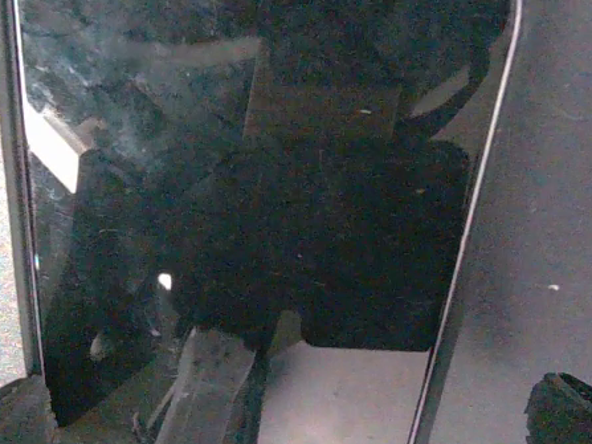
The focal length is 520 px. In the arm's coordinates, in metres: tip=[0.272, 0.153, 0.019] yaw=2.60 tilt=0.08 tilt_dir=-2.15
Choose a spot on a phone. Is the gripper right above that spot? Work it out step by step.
Phone: at (250, 100)
Where the gripper would land: (291, 373)
Gap right in the picture: about -0.006 m
Gap up in the picture: about 0.053 m
Picture right, in the arm's axes = (cos(yaw), sin(yaw)) = (cos(2.60), sin(2.60)) = (-0.857, 0.516)
Picture up, in the arm's axes = (-sin(yaw), cos(yaw)) = (-0.516, -0.857)
Move = gap right * picture right + gap up * picture up = -0.006 * (-0.857, 0.516) + 0.053 * (-0.516, -0.857) = (-0.022, -0.049) m
Target = tip + move = (0.272, 0.153) + (-0.022, -0.049) = (0.250, 0.104) m
Distance to move = sqrt((-0.022)^2 + (-0.049)^2) = 0.054 m
Lined up (within 0.02 m)? 0.054 >= 0.02, so no
